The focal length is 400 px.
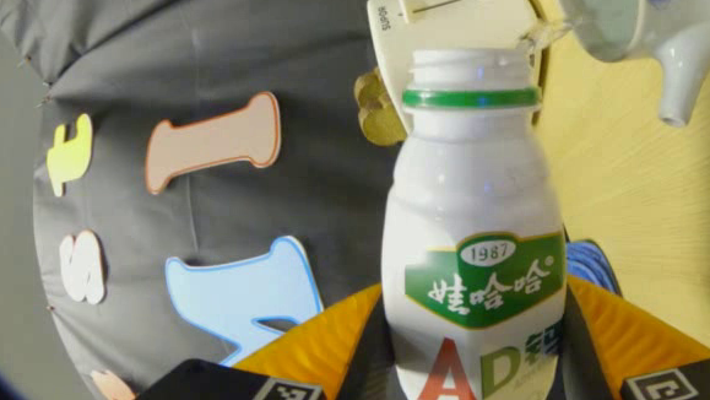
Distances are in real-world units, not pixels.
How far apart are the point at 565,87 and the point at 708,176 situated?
8.93 inches

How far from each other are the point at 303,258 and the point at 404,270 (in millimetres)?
525

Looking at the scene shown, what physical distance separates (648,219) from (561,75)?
0.201m

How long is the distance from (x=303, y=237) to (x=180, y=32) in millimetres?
615

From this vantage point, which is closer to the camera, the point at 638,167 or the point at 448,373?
the point at 448,373

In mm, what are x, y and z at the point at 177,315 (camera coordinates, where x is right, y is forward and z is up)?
(-359, 688, -270)

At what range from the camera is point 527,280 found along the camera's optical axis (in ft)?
0.325

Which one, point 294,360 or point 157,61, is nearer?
point 294,360

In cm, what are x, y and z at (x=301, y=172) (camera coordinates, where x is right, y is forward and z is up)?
(-9.1, 65.4, 4.9)

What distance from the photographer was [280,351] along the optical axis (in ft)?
0.364

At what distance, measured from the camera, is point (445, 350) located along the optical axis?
110 mm

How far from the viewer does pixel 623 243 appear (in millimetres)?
329

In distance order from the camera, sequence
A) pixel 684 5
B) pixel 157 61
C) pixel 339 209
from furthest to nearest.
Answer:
pixel 157 61 > pixel 339 209 > pixel 684 5

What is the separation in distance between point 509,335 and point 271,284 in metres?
0.566

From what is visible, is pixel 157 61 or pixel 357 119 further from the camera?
pixel 157 61

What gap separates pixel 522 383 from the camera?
11.6cm

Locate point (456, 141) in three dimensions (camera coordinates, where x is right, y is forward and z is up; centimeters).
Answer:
(2.6, 9.6, 1.7)

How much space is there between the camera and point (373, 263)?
587 mm

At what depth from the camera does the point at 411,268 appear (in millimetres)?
108

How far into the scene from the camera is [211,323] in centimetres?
65.6

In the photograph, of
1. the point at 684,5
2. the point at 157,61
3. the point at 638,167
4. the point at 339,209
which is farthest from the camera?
the point at 157,61

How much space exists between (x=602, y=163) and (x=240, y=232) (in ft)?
1.855

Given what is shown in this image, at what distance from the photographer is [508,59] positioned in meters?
0.088
